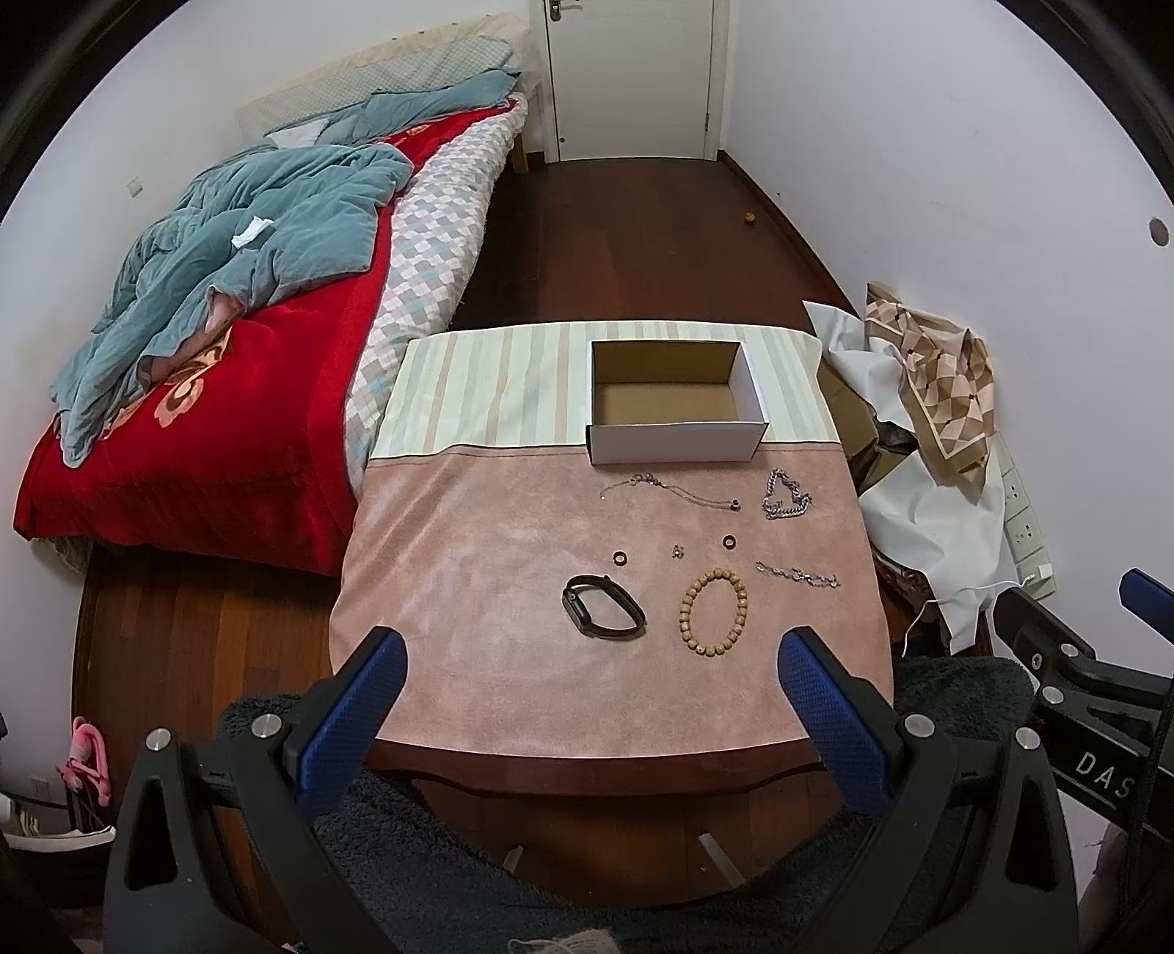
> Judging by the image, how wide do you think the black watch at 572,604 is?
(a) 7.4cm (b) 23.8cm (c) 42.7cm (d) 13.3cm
a
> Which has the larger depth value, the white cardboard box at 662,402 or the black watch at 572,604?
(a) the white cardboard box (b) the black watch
a
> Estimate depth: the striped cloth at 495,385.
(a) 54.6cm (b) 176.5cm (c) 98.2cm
a
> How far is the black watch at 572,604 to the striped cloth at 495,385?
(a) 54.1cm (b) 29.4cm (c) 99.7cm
b
